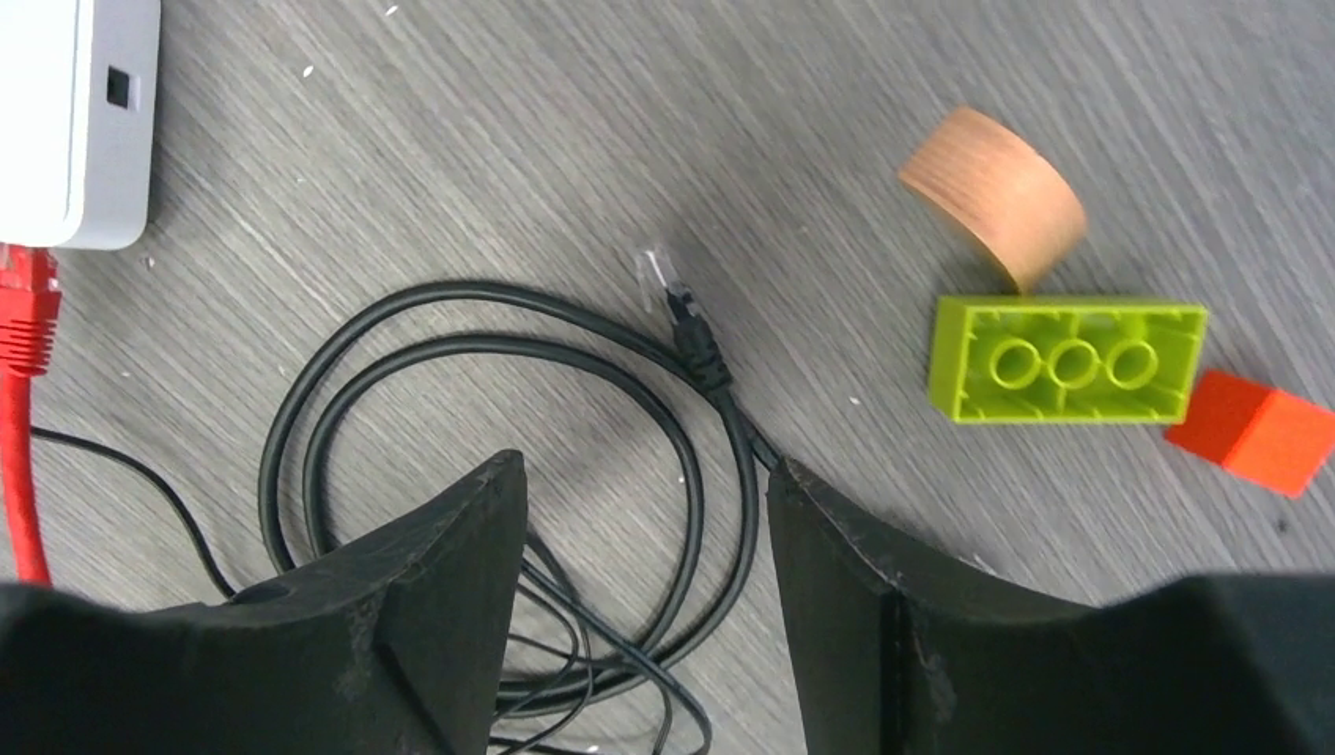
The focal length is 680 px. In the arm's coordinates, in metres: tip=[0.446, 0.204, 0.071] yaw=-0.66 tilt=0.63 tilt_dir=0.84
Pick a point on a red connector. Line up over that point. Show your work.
Red connector: at (35, 299)
Where the gripper would land: (638, 403)
Gap right in the image ≈ -0.149 m
Gap up in the image ≈ 0.034 m
Image right, in the arm's axes = (cos(yaw), sin(yaw)) = (cos(-0.66), sin(-0.66)) = (0.790, -0.613)
Image up, in the arm's axes = (-sin(yaw), cos(yaw)) = (0.613, 0.790)
Move = gap right * image right + gap up * image up = -0.149 * (0.790, -0.613) + 0.034 * (0.613, 0.790) = (-0.097, 0.118) m
Goal = tip + move = (0.446, 0.204) + (-0.097, 0.118) = (0.349, 0.322) m
Length of the move = sqrt((-0.097)^2 + 0.118^2) = 0.153 m
Lined up before the move (within 0.02 m)? 0.153 >= 0.02, so no
